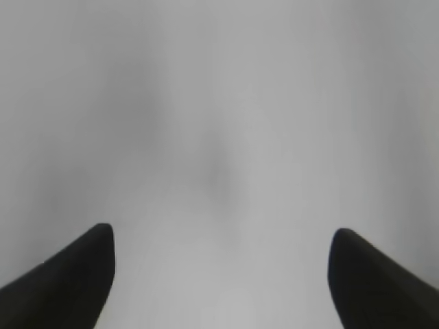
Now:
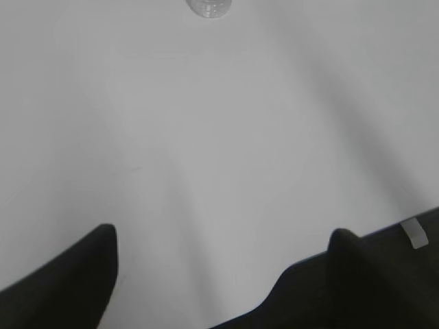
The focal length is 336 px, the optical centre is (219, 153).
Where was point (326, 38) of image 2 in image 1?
[424, 63]
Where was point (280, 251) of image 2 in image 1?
out of view
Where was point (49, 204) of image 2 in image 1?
[10, 268]
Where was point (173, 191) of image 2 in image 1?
[166, 277]
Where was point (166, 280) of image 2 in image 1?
out of view
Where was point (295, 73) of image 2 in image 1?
[366, 119]
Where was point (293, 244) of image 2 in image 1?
out of view
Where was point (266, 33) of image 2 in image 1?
[343, 39]
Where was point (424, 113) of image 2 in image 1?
out of view
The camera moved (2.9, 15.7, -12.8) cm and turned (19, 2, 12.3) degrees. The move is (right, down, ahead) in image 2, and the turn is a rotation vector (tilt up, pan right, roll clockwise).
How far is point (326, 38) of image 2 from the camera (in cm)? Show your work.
Same point in image 1: (424, 63)
Lens distortion: small
Without the rotation = (424, 63) rotated by (-19, -2, -12.3) degrees = (388, 139)
Disparity in y = 139 - 38 = 101 px
Pixels from centre = 139 - 153 = -14 px
Depth = (focal length * move down - pixels from centre * move ahead) / disparity = (336 * 15.7 - (-14) * (-12.8)) / 101 = (5275.2 - 179.2) / 101 = 5096 / 101 = 50.5 cm
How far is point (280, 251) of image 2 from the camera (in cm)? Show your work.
Same point in image 1: out of view, so can't triangulate
Depth ≈ 33.2 cm
